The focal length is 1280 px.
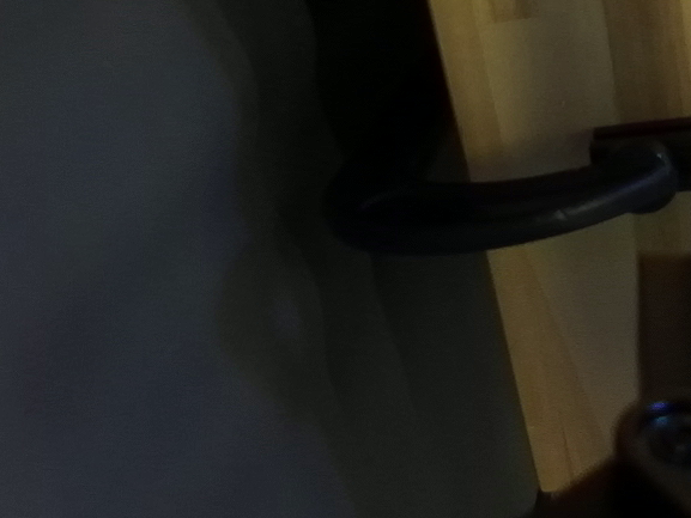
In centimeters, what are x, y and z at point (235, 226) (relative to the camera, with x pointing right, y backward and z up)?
(-4.0, -50.4, 1.3)

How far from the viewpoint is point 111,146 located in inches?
17.31

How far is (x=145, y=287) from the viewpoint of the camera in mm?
449

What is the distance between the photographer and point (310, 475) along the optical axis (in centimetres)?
53.6

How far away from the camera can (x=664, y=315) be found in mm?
121

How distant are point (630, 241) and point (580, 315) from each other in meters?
0.038

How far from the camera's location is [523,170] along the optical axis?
0.444 metres

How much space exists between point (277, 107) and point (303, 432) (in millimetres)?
134

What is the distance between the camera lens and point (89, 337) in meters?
0.422

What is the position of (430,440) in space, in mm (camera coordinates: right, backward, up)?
(44, -644, -91)

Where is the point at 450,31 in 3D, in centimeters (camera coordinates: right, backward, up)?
(3.6, -42.7, 7.7)

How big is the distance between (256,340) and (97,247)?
98 mm

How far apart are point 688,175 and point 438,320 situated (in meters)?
0.227

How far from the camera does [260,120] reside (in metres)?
0.528

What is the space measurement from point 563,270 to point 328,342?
0.136 m

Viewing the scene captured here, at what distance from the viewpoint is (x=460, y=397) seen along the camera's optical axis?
2.089 ft

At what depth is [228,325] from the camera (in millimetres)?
493

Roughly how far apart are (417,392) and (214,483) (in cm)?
17.0
